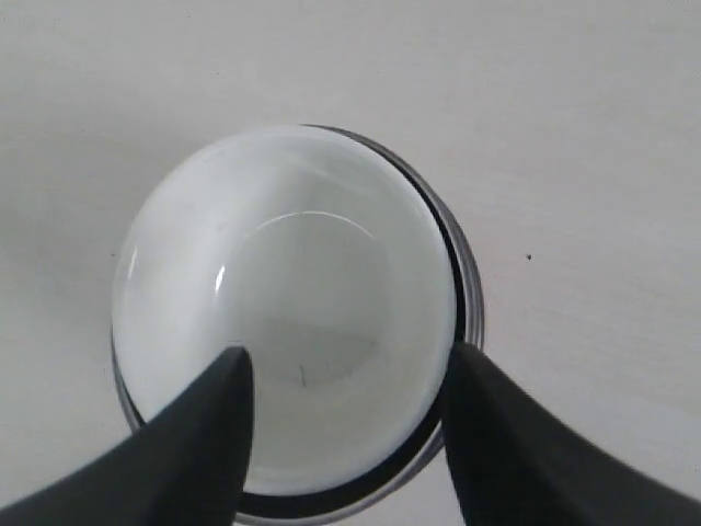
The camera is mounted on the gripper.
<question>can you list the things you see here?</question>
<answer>a bowl, a round metal-rimmed container under it, two gripper fingers and a plain tabletop-like surface.</answer>
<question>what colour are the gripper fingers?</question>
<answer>black or very dark grey</answer>
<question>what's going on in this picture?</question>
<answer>a white bowl sits inside a round metal-rimmed container on a pale surface, with two dark gripper fingers reaching in from the bottom.</answer>
<question>Can you tell me whether the spot at column 77, row 38 or the spot at column 441, row 454 is closer to the camera?</question>
<answer>spot at column 441, row 454</answer>
